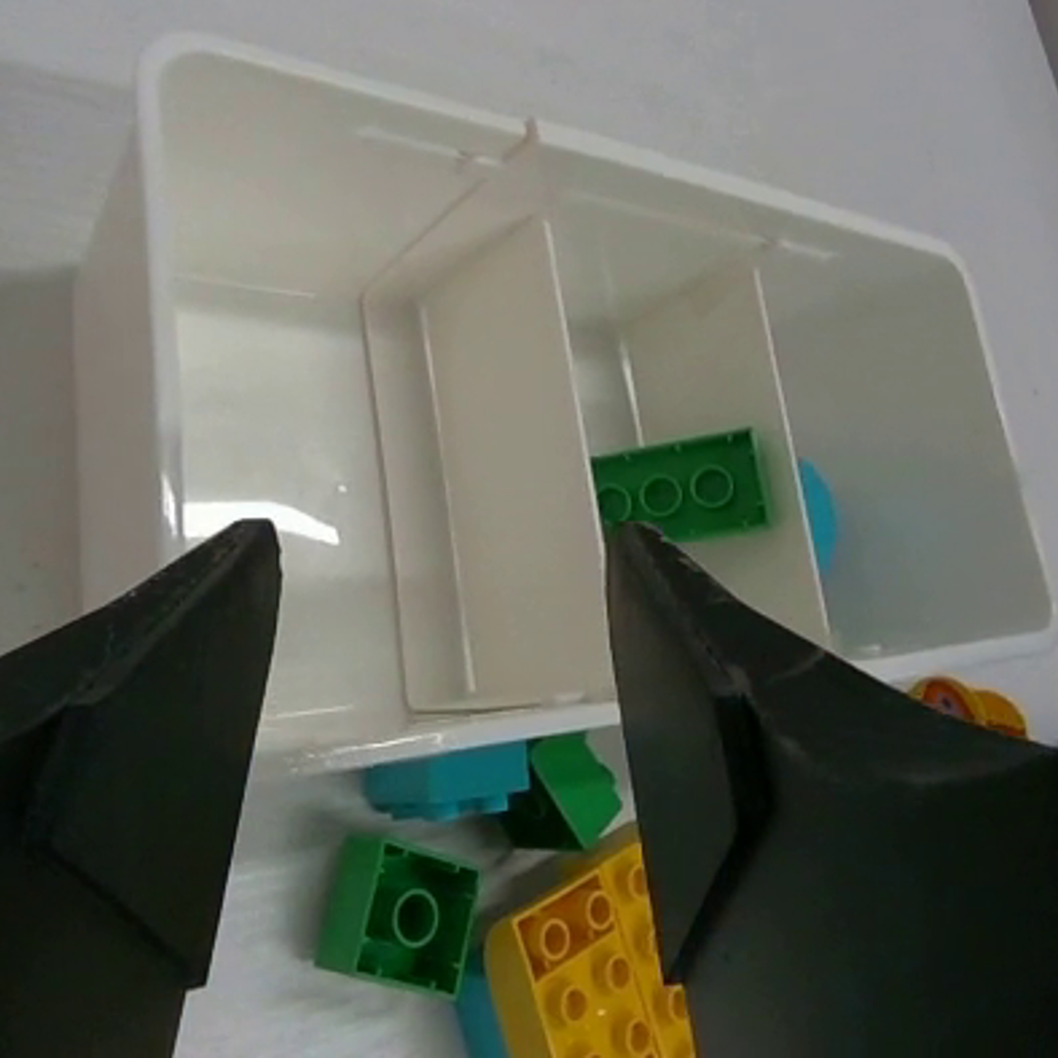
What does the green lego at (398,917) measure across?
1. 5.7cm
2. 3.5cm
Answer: 2.
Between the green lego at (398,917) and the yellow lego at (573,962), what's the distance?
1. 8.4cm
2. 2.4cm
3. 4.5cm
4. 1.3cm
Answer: 3.
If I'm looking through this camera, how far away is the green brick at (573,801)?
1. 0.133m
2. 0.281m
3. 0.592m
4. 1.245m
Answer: 2.
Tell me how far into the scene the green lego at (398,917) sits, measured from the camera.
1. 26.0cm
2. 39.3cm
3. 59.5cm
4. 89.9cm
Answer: 1.
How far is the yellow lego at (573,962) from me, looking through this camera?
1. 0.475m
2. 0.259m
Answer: 2.
